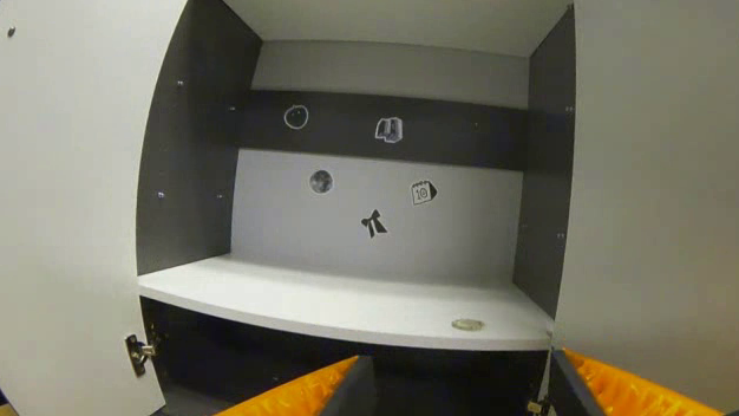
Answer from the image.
From the point at (695,227), how far is the point at (601,189) in cm? Return JSON.
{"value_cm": 11.7}
What's the as-the-crow-flies distance from the point at (358,297) to the point at (664,246) in cm? Return JSON.
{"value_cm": 36.5}
So how far is the point at (386,66) from the point at (667,6) in cm? Return JSON.
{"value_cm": 46.8}
I want to know how far the point at (601,189) is from the camera. I need it in cm. Return JSON.
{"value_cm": 25.7}
